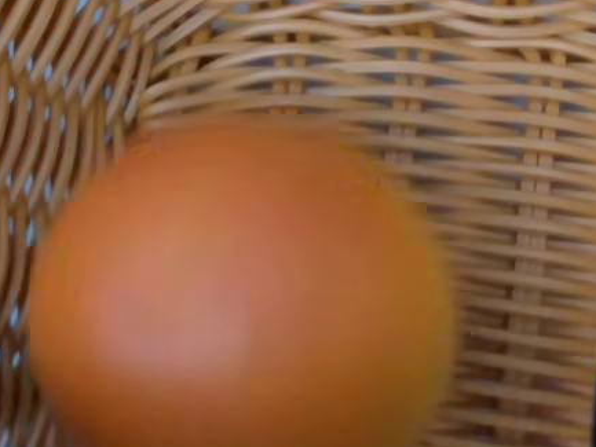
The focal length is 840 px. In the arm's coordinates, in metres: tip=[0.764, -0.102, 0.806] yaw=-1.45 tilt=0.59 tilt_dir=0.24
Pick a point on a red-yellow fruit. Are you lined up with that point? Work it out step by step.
Red-yellow fruit: at (238, 311)
Where the gripper would land: (271, 391)
Error right in the image ≈ -0.005 m
Error up in the image ≈ 0.012 m
Image right, in the arm's axes = (cos(yaw), sin(yaw)) = (cos(-1.45), sin(-1.45)) = (0.121, -0.993)
Image up, in the arm's axes = (-sin(yaw), cos(yaw)) = (0.993, 0.121)
Move = error right · image right + error up · image up = -0.005 · (0.121, -0.993) + 0.012 · (0.993, 0.121) = (0.011, 0.006) m
New position = tip + move = (0.764, -0.102) + (0.011, 0.006) = (0.775, -0.096) m
Distance to move = √(0.011² + 0.006²) = 0.013 m
Lined up (within 0.02 m)? 0.013 < 0.02, so yes
